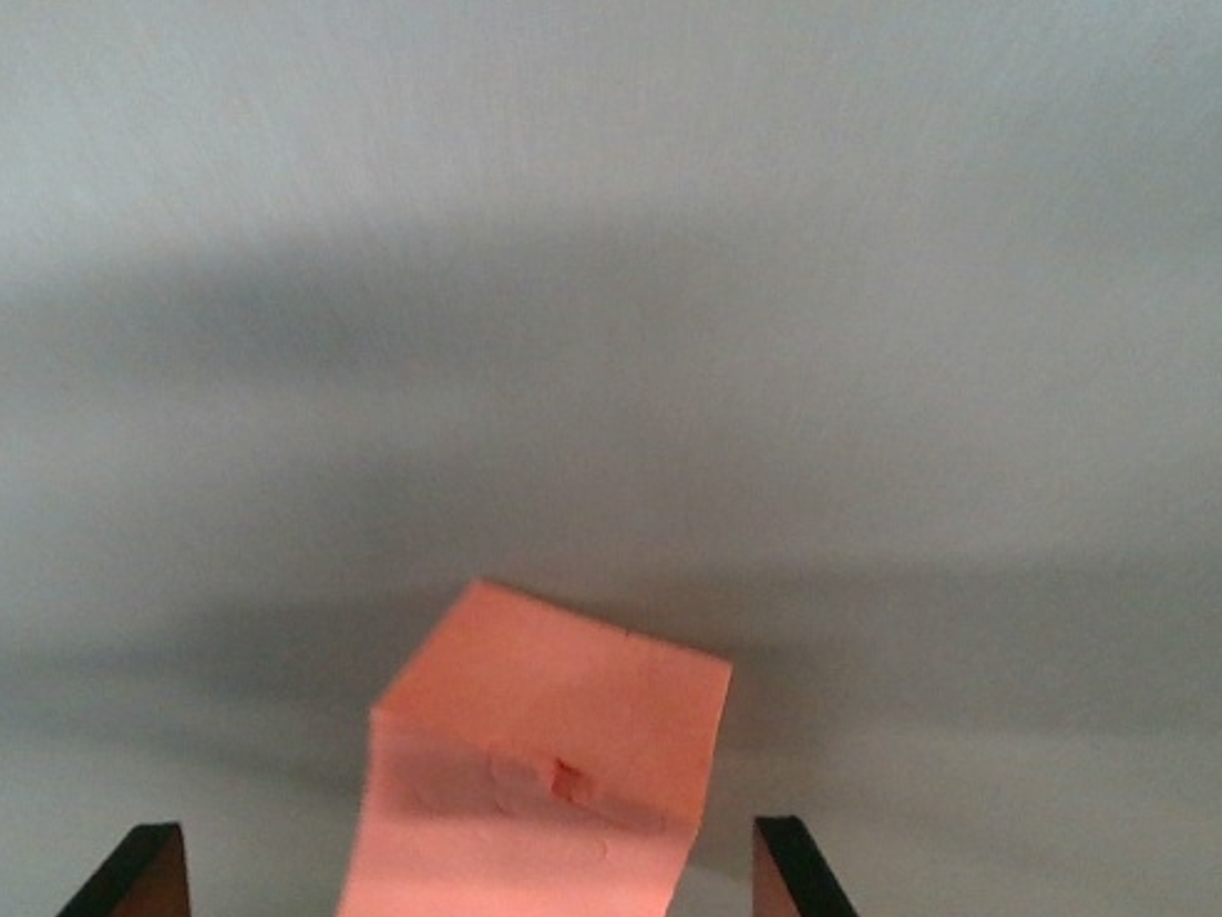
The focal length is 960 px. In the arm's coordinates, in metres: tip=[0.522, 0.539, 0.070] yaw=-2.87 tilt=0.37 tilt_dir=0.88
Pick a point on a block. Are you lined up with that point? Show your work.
Block: pixel (542, 741)
Going straight down, the gripper lands at: (500, 783)
Error right in the picture: about 0.006 m
Error up in the picture: about 0.006 m
Picture right, in the arm's axes = (cos(yaw), sin(yaw)) = (cos(-2.87), sin(-2.87)) = (-0.963, -0.268)
Picture up, in the arm's axes = (-sin(yaw), cos(yaw)) = (0.268, -0.963)
Move = error right * picture right + error up * picture up = 0.006 * (-0.963, -0.268) + 0.006 * (0.268, -0.963) = (-0.004, -0.007) m
Target = tip + move = (0.522, 0.539) + (-0.004, -0.007) = (0.518, 0.532) m
Length of the move = sqrt((-0.004)^2 + (-0.007)^2) = 0.008 m
Lined up (within 0.02 m)? 0.008 < 0.02, so yes
